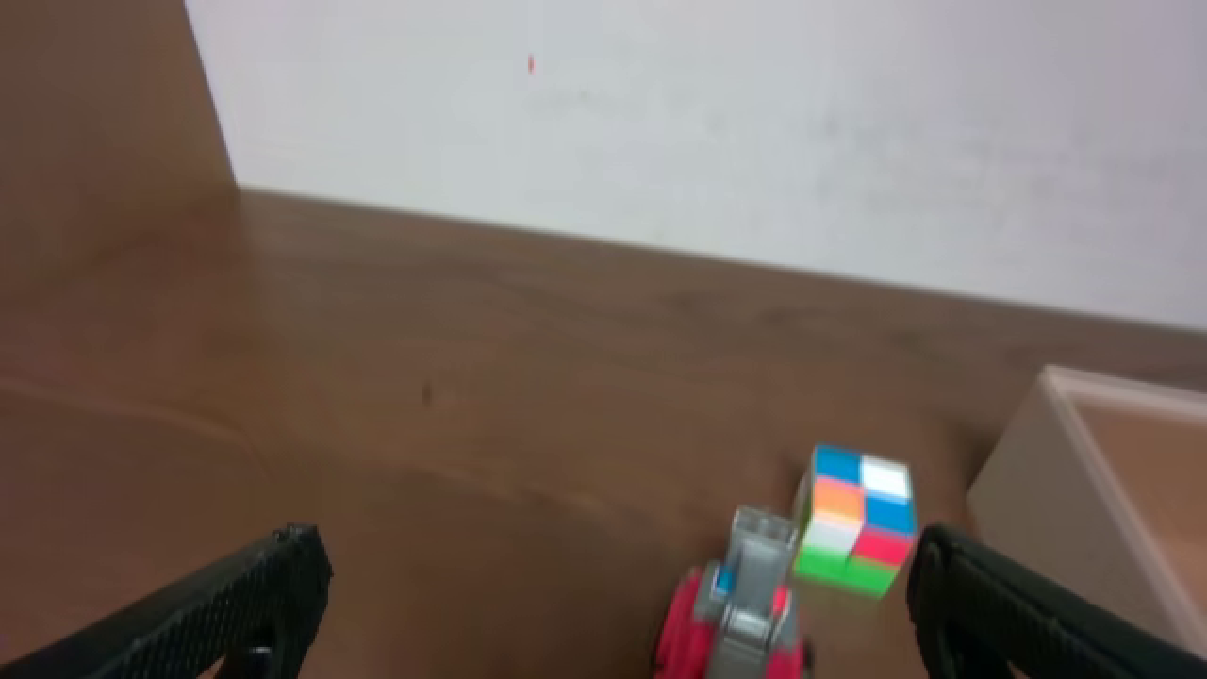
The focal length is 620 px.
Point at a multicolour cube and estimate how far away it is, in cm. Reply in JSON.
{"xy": [857, 491], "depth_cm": 31.1}
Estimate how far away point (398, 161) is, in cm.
64.7
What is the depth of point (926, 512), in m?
0.366
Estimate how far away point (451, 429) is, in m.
0.400
